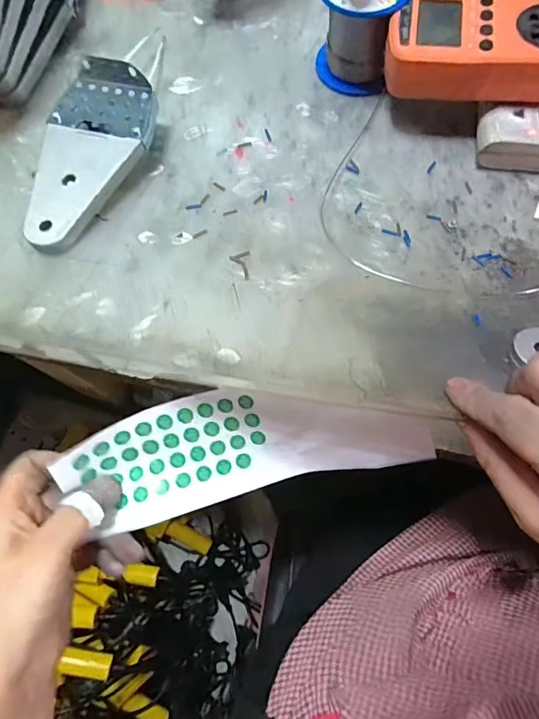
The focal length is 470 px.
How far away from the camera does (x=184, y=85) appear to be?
1.240ft

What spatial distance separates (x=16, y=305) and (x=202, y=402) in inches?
4.92

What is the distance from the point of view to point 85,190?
31.5cm

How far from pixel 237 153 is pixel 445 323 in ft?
0.665

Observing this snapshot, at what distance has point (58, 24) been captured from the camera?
0.388 meters

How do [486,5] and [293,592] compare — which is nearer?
[486,5]

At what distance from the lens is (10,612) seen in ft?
0.745

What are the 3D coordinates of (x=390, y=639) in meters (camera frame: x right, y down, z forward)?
(0.085, 0.195, 0.321)

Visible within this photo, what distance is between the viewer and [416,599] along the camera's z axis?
13.47 inches

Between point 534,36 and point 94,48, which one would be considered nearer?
point 534,36

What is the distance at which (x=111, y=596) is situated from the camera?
2.721 ft

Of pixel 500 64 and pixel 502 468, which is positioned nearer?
pixel 502 468

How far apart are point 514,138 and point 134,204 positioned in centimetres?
26.3

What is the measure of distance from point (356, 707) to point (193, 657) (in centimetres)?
71.9

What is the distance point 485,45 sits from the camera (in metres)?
0.287

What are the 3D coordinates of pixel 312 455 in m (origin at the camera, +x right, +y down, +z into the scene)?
(0.028, 0.061, 0.294)

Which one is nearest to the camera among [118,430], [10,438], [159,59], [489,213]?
[118,430]

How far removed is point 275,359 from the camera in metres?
0.245

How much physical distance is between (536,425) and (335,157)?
25.0cm

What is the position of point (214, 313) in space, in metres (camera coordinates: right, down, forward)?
(-0.031, -0.026, 0.268)

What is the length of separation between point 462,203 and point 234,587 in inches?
35.33

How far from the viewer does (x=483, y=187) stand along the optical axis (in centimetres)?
32.4

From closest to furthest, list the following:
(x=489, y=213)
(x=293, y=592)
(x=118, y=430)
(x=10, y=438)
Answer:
1. (x=118, y=430)
2. (x=489, y=213)
3. (x=293, y=592)
4. (x=10, y=438)
